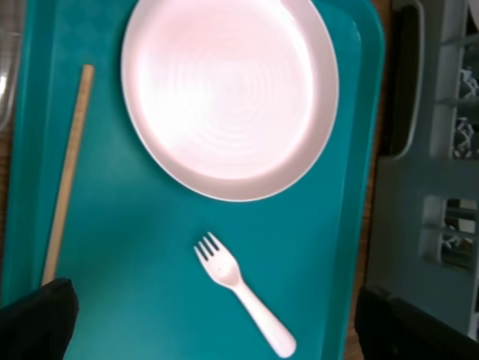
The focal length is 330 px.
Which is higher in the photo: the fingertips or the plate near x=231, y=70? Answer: the plate near x=231, y=70
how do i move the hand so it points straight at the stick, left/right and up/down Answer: 8.8 cm left, then 4.2 cm up
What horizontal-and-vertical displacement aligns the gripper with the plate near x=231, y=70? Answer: 1.1 cm right, then 3.6 cm up
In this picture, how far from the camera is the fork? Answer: 27.2 cm
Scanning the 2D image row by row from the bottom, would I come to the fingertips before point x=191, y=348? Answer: no
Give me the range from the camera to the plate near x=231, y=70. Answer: 26.4 cm
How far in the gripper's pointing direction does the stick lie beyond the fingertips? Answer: 16.2 cm
